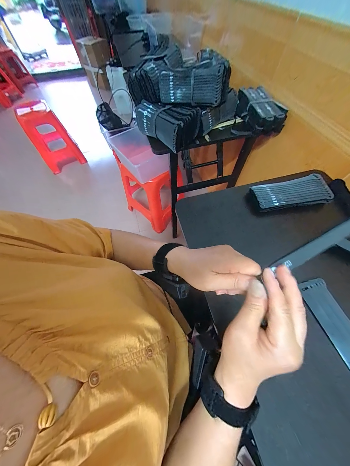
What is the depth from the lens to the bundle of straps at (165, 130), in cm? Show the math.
Edge pixels: (136, 123), (200, 123)
Real span across the view ≈ 23.2 cm
Span in pixels = 200 - 136 = 64 px
Focal length ≈ 150 px
Depth = focal length · real span / span in pixels = 150 · 23.2 / 64 = 54.4 cm
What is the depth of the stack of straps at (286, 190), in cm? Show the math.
Edge pixels: (254, 202), (329, 186)
Real span across the view ≈ 21.1 cm
Span in pixels = √((329 - 254)² + (202 - 186)²) = 77 px
Depth = focal length · real span / span in pixels = 150 · 21.1 / 77 = 41.1 cm
